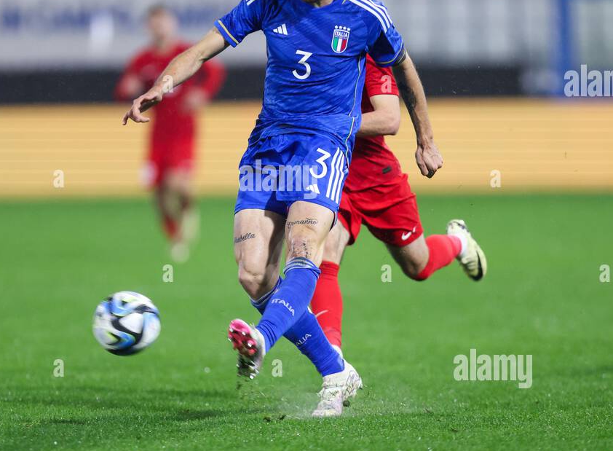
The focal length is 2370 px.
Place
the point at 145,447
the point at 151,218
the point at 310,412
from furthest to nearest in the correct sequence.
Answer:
1. the point at 151,218
2. the point at 310,412
3. the point at 145,447

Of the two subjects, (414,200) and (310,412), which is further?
(414,200)

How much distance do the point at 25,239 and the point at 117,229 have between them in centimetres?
313

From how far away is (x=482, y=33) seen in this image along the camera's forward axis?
50153mm

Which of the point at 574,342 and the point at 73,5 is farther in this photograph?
the point at 73,5

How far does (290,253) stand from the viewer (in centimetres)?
1044

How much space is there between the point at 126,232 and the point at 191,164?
1577 millimetres

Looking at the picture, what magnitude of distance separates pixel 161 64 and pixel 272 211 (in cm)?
1721

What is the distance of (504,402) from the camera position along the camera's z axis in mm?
11204

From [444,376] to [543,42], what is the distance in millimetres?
34550

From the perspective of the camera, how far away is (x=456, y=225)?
1499 centimetres

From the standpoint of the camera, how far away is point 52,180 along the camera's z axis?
45254 millimetres

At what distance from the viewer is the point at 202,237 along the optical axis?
31.2m

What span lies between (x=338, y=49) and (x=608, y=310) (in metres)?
7.72

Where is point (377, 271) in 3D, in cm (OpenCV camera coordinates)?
(73, 47, 2445)

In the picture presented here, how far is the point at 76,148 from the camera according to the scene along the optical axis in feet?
149

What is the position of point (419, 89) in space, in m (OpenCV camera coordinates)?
(0.55, -0.66, 11.47)

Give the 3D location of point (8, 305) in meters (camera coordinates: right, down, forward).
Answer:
(-2.40, 0.65, 19.09)

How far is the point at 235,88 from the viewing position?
45.1 meters

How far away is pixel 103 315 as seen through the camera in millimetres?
10289

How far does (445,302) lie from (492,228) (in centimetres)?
1157

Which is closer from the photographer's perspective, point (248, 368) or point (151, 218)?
point (248, 368)

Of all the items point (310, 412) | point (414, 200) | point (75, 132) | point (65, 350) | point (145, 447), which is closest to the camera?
point (145, 447)
